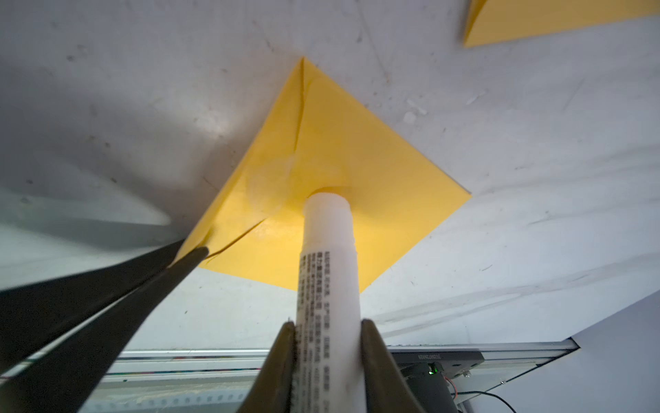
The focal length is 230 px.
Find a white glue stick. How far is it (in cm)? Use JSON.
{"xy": [328, 373], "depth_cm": 7.0}
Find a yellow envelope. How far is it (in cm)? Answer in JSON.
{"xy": [324, 145], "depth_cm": 9.5}
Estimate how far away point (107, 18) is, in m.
0.063
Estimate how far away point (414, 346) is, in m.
0.267
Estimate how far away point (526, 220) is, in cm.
15.0
